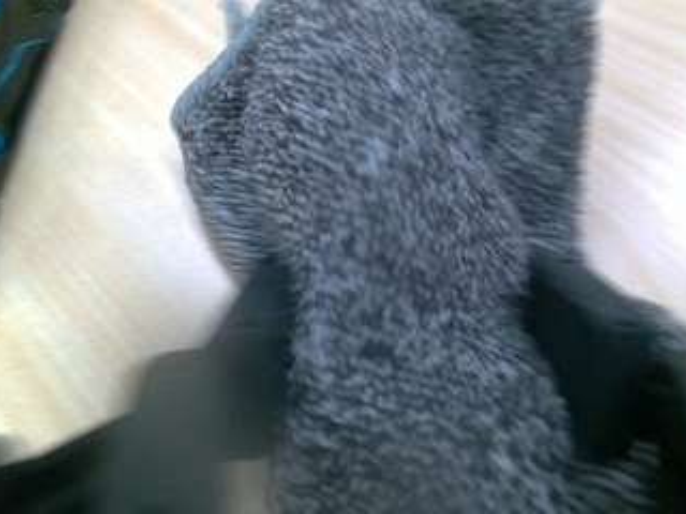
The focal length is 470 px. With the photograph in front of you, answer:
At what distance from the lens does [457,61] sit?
9.6 centimetres

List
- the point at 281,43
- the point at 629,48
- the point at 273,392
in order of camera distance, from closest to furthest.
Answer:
the point at 273,392
the point at 281,43
the point at 629,48

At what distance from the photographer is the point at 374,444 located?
0.076m

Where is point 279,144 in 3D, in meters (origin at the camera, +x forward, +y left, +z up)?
(0.094, 0.012, 0.023)

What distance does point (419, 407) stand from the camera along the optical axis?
0.259 feet

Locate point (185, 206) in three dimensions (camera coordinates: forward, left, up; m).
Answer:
(0.121, 0.040, 0.013)

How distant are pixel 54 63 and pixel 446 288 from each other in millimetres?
141

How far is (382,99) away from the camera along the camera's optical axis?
3.63 inches

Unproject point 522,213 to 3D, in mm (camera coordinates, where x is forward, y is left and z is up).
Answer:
(98, -39, 9)

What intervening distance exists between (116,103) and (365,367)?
0.113m

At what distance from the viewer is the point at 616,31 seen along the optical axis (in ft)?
0.540

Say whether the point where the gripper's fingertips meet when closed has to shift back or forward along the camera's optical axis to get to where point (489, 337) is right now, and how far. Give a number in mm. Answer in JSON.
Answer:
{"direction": "back", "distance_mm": 27}

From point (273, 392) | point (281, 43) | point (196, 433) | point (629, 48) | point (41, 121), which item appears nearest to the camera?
point (196, 433)

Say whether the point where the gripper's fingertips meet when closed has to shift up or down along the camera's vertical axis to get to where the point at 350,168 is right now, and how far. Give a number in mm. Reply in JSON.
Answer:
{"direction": "up", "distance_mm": 24}

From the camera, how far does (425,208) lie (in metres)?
0.089

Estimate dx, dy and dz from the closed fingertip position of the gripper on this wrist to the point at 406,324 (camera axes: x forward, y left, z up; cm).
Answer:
(-2.7, 0.4, -0.6)

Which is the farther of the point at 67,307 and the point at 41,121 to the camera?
the point at 41,121

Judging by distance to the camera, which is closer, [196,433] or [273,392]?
[196,433]

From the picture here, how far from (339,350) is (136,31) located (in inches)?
5.31

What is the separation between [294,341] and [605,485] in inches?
2.20

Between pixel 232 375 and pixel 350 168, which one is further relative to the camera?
pixel 350 168

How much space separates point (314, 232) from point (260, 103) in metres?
0.030

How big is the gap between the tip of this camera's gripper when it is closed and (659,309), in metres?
0.065

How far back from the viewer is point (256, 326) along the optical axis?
72 mm

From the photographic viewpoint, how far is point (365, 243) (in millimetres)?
88

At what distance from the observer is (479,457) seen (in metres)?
0.076

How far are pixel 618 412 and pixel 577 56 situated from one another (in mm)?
73
